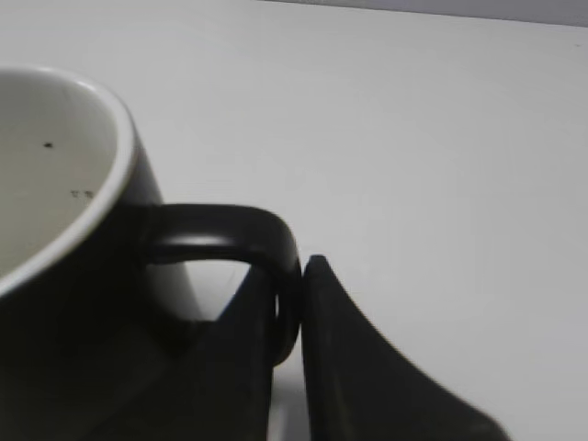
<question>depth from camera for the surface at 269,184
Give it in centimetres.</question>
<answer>20.9 centimetres.</answer>
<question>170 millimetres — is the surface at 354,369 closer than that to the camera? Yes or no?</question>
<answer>Yes.</answer>
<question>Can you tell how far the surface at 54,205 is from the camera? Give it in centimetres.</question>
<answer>12.3 centimetres.</answer>
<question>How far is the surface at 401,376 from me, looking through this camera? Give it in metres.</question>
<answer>0.071 metres.</answer>
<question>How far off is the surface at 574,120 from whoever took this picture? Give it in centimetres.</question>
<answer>26.0 centimetres.</answer>
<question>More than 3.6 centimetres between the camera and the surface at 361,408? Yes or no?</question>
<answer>Yes.</answer>
